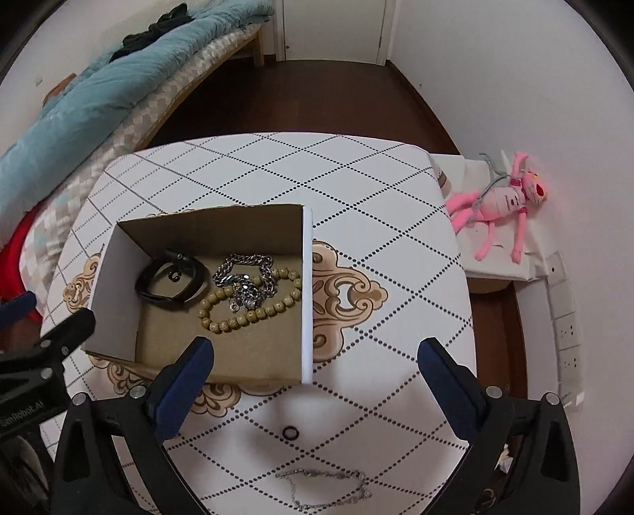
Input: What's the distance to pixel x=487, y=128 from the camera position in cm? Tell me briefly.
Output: The range from the camera to pixel x=487, y=128 is 63.1 centimeters.
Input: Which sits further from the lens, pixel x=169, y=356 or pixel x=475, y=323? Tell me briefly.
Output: As for pixel x=475, y=323 and pixel x=169, y=356, the farther away is pixel x=475, y=323.
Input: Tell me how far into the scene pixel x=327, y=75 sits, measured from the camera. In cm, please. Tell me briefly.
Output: The distance from the camera to pixel x=327, y=75 is 133.8 centimeters.
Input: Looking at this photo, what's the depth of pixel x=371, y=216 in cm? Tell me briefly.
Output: Looking through the camera, pixel x=371, y=216 is about 25.1 centimeters away.
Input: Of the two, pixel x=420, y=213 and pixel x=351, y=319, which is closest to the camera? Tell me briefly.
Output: Comparing how far pixel x=420, y=213 and pixel x=351, y=319 are from the camera, the nearer is pixel x=351, y=319.
